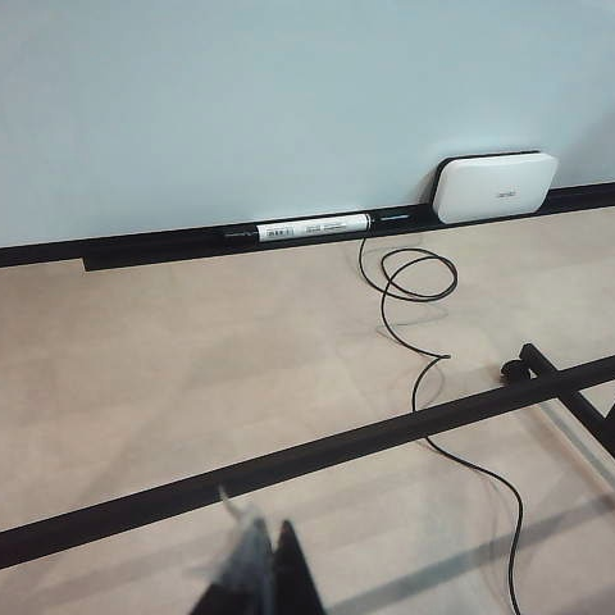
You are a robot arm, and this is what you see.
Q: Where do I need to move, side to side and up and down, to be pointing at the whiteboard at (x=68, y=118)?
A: Left by 16.7 cm, up by 0.1 cm.
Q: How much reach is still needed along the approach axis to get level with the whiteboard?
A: About 34.0 cm.
